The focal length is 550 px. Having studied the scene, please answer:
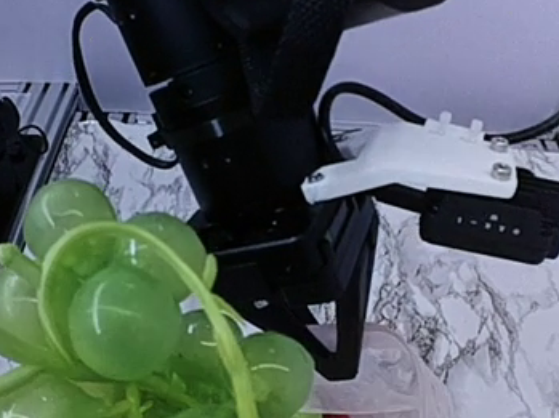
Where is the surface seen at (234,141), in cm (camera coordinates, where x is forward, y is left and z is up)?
(18.8, 1.5, 2.3)

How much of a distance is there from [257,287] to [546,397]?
0.432 m

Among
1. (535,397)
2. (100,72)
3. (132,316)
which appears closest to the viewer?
(132,316)

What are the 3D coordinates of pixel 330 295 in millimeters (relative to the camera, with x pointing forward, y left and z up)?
(184, -17, -29)

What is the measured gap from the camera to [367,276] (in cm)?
22.2

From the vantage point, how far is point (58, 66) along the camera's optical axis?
72.4cm

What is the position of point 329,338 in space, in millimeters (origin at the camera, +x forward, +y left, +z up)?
(252, -24, -60)

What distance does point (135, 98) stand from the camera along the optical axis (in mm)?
728

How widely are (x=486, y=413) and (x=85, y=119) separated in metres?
0.605

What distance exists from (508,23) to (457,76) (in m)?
0.106

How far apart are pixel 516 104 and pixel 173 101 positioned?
2.344ft

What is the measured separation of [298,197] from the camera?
0.643 feet

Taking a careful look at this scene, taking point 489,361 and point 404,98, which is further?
point 404,98

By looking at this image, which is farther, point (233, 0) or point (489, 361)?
point (489, 361)

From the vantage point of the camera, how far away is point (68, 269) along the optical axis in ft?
0.328

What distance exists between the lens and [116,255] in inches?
4.13

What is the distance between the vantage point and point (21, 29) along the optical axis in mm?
677

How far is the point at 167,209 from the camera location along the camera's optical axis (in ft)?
1.974

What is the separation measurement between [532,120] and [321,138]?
0.704 metres

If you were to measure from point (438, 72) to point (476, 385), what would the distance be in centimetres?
42.9

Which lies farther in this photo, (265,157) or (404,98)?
(404,98)

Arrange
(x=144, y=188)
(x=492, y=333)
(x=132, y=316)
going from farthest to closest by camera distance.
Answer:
(x=144, y=188) → (x=492, y=333) → (x=132, y=316)

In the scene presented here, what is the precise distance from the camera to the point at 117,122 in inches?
27.31
